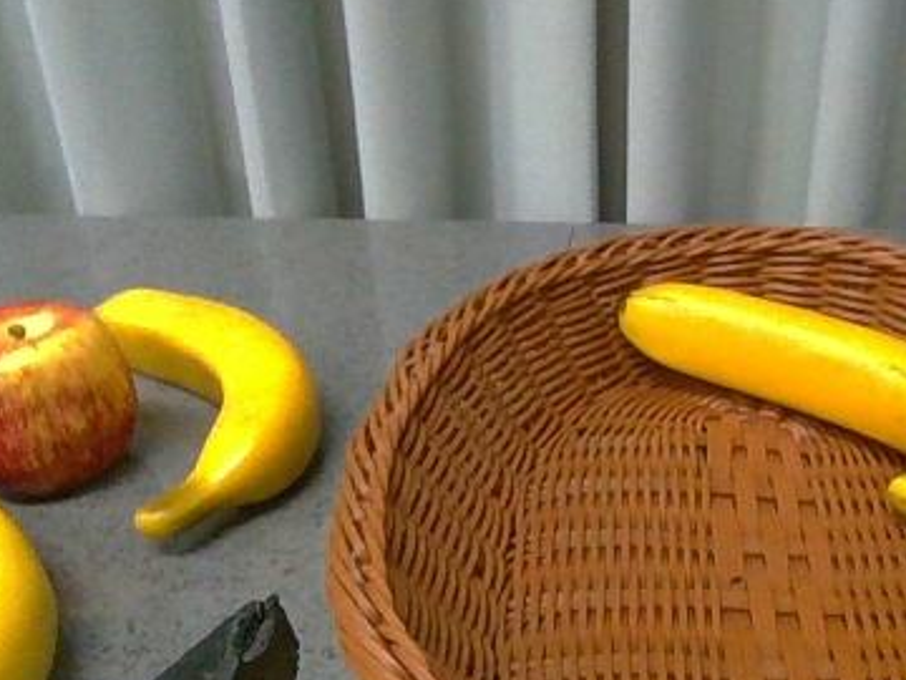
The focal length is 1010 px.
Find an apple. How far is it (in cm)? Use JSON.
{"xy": [28, 381], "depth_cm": 36.2}
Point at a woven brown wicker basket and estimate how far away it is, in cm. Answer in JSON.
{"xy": [622, 578], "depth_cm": 32.6}
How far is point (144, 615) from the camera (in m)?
0.33
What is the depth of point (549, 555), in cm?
33.5
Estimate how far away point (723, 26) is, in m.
0.61
